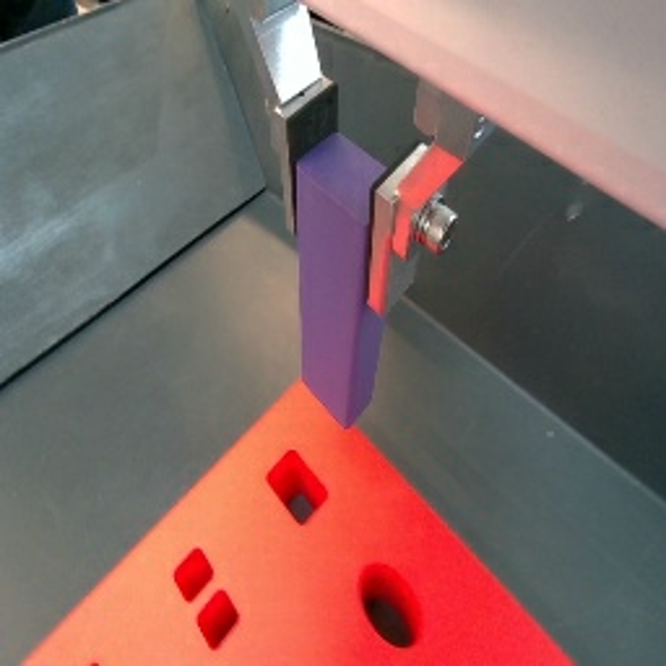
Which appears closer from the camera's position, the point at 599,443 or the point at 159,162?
the point at 599,443

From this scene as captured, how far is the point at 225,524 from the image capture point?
24.4 centimetres

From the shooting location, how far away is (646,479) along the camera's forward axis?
0.960 feet

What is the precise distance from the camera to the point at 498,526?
0.936 feet

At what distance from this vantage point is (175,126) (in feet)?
1.489

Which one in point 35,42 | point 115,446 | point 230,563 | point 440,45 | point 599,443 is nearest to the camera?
point 440,45

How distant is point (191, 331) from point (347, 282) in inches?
11.08

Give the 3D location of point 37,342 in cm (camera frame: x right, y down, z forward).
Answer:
(-27.1, 0.7, 37.9)

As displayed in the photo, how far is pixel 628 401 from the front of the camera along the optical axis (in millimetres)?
285

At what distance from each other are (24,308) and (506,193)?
0.427 m

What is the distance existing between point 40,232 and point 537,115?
0.448 metres

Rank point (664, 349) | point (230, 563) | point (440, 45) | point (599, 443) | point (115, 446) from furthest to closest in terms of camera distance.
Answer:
1. point (115, 446)
2. point (599, 443)
3. point (664, 349)
4. point (230, 563)
5. point (440, 45)

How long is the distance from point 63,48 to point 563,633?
575 mm

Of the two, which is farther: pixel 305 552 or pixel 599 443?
pixel 599 443

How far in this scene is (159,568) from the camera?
23.2 centimetres

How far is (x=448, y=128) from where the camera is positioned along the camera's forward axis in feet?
0.344

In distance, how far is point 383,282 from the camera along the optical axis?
13.3cm

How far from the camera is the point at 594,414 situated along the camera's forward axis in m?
0.305

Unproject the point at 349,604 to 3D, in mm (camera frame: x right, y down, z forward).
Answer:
(13, 111, 219)

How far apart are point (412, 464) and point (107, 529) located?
23.0 cm

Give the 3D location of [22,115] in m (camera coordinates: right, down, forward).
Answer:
(-0.295, -0.158, 0.391)

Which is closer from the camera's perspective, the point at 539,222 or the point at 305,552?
the point at 305,552

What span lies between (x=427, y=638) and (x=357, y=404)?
10.1cm
